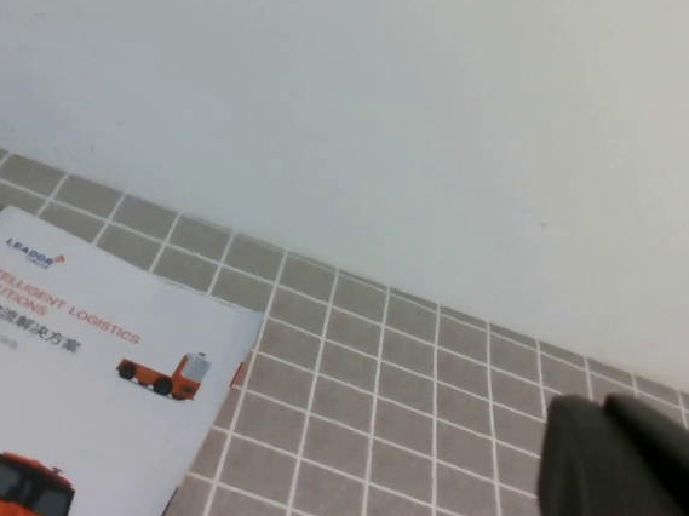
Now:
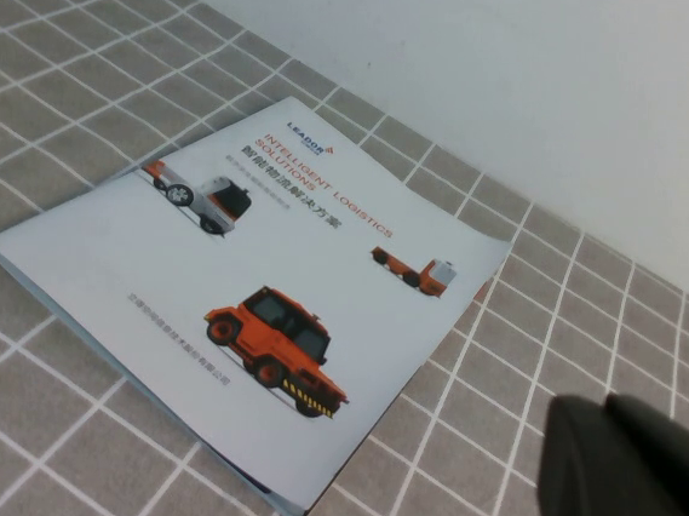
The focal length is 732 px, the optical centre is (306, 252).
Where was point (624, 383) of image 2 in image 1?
[386, 426]
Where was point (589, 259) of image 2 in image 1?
[346, 299]
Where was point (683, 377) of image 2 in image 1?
[442, 398]
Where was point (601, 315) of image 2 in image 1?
[361, 357]
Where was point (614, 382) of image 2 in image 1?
[377, 428]
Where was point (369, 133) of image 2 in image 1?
[108, 222]
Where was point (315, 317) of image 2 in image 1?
[55, 471]
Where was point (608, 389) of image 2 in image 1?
[372, 438]
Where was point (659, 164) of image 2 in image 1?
[385, 203]
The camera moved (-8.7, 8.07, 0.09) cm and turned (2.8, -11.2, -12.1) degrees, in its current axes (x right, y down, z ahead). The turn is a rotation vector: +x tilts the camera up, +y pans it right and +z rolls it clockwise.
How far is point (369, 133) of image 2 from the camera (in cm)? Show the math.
Same point in image 1: (108, 222)
Lens distortion: small
Corrected for the turn = (108, 222) rotated by (-2.8, 11.2, 12.1) degrees = (261, 233)
Shift in x = 261 - 369 = -108 px
Pixels from centre = 261 - 306 = -45 px
Depth = (focal length · move right - pixels from centre · move ahead) / shift = (732 · (-8.7) - (-45) · 0.09) / (-108) = (-6368.4 - (-4.05)) / (-108) = -6364.35 / (-108) = 58.9 cm
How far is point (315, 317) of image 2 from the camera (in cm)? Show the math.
Same point in image 1: (55, 471)
Lens distortion: small
Corrected for the turn = (55, 471) rotated by (-2.8, 11.2, 12.1) degrees = (162, 457)
Shift in x = 162 - 315 = -153 px
Pixels from centre = 162 - 306 = -144 px
Depth = (focal length · move right - pixels from centre · move ahead) / shift = (732 · (-8.7) - (-144) · 0.09) / (-153) = (-6368.4 - (-12.96)) / (-153) = -6355.44 / (-153) = 41.5 cm
